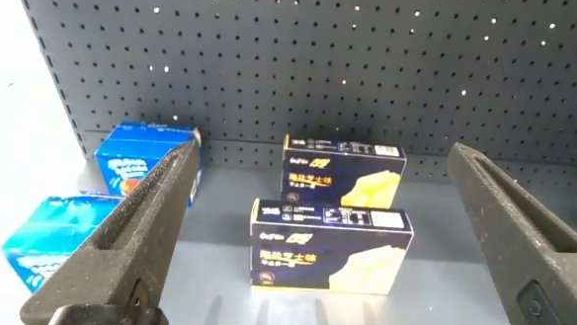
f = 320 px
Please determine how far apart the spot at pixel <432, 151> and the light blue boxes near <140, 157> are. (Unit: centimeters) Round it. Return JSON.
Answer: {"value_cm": 46}
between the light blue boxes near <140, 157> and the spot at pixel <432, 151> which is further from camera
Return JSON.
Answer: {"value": "spot at pixel <432, 151>"}
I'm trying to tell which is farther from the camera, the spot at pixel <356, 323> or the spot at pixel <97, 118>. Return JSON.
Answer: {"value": "spot at pixel <97, 118>"}
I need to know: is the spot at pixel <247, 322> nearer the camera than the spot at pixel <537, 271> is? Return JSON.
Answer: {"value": false}
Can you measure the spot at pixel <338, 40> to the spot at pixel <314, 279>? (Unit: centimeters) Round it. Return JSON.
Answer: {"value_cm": 33}
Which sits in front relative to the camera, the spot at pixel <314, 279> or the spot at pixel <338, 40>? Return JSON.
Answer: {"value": "spot at pixel <314, 279>"}
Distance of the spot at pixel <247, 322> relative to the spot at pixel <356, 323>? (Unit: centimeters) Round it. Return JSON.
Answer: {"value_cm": 13}
